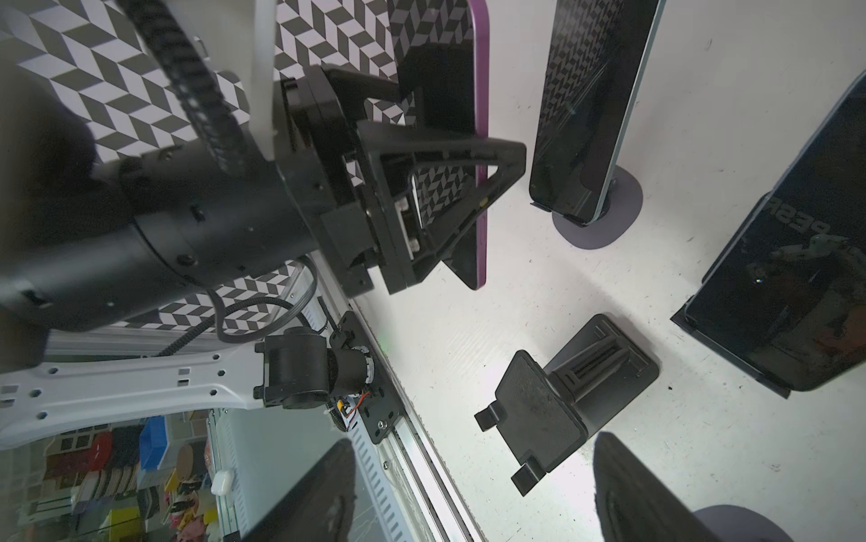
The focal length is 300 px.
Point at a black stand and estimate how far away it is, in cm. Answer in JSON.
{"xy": [555, 403], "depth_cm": 19.7}
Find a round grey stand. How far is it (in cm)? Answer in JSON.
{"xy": [593, 235], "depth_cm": 30.4}
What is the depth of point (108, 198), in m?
0.106
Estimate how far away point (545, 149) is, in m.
0.250
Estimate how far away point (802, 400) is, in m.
0.208
